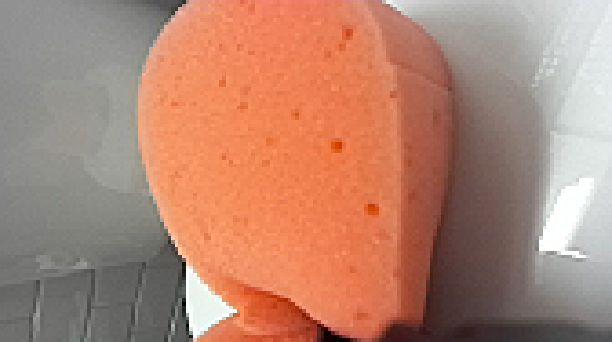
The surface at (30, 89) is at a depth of 307 mm.
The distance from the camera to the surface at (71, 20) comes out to 313 mm.
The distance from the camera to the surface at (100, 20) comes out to 328 mm.
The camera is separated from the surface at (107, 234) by 384 mm.
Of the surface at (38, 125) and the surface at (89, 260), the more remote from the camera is the surface at (89, 260).
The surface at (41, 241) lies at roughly 347 mm from the camera.
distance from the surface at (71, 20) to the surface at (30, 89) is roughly 79 mm
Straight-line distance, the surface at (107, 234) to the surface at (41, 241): 63 mm.
